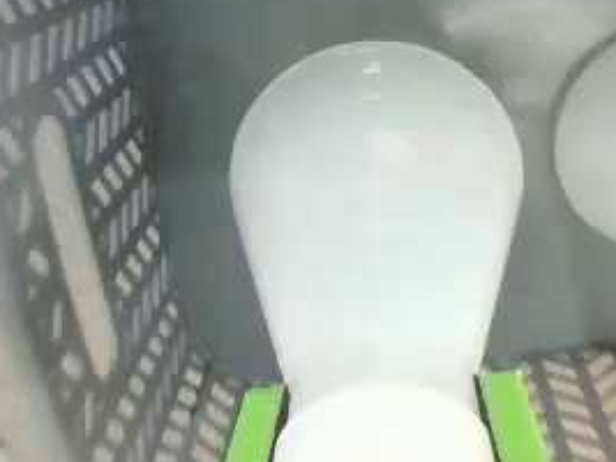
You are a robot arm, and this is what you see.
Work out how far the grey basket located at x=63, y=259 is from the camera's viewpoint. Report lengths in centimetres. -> 23.1 cm
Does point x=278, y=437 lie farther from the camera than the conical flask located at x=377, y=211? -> No
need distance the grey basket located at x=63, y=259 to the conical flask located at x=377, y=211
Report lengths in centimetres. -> 10.2 cm
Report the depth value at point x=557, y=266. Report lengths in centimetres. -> 32.0 cm
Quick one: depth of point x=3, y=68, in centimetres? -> 20.1 cm
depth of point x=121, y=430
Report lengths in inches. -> 10.2 in
